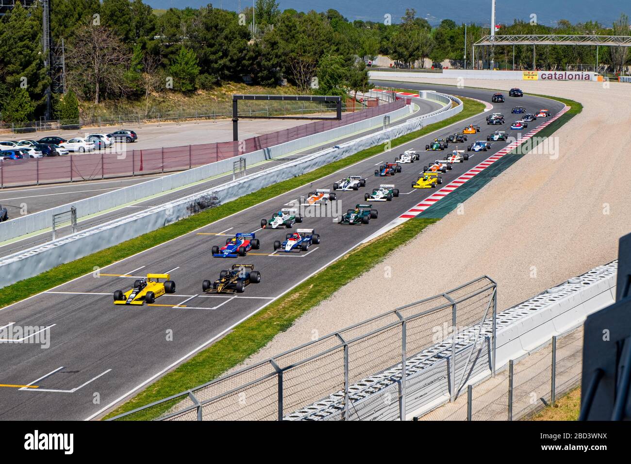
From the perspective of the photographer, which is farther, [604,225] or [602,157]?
[602,157]

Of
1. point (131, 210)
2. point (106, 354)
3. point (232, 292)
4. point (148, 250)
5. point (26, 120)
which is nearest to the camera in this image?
point (106, 354)

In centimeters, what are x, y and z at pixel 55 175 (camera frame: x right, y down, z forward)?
(-1632, -352, 4747)

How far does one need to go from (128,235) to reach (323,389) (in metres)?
20.5

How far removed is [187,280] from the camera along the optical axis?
89.2 feet

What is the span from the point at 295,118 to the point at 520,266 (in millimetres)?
25263

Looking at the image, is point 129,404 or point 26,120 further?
point 26,120

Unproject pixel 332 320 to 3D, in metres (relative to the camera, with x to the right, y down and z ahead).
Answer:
(0.51, 2.62, 22.36)

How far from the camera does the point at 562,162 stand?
48.2 meters

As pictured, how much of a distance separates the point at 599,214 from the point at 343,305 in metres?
16.8

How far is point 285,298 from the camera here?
82.0 ft

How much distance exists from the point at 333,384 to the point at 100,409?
5.52 metres

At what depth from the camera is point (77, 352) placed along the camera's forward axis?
20609 mm

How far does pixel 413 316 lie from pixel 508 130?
52730mm

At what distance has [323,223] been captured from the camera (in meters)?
36.0

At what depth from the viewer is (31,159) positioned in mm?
49094

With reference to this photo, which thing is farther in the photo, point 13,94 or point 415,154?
point 13,94

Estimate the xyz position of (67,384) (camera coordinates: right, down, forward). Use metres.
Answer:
(-6.05, 3.73, 18.47)

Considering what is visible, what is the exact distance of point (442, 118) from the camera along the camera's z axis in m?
71.1

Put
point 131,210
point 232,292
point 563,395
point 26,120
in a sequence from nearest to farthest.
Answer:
point 563,395 < point 232,292 < point 131,210 < point 26,120

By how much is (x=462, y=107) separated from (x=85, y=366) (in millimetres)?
64852

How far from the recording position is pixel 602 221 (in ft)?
111

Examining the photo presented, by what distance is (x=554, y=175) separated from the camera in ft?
146
